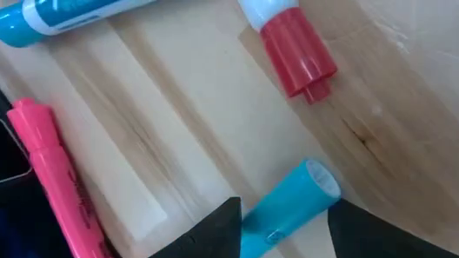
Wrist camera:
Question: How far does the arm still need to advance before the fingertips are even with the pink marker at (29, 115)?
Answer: Close to 4.6 cm.

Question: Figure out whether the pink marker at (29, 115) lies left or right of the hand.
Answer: The answer is left.

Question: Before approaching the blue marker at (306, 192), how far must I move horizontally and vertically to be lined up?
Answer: 0.5 cm right and 1.2 cm up, roughly.

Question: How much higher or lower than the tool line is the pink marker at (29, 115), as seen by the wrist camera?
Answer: 2.6 cm up relative to the gripper axis.

